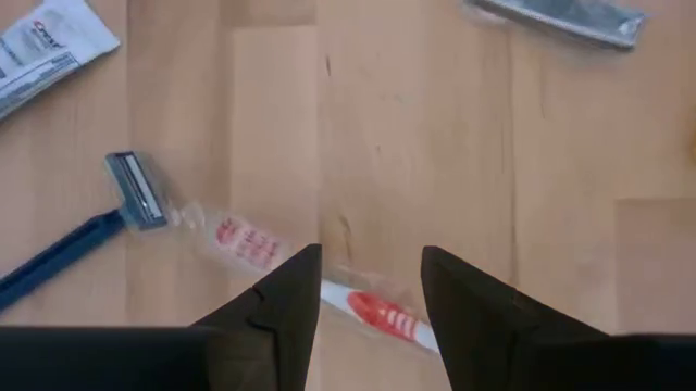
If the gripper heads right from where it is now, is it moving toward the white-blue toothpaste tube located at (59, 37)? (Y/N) N
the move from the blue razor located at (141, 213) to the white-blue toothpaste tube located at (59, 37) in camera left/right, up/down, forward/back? left by 49 mm / up by 82 mm / forward by 17 mm
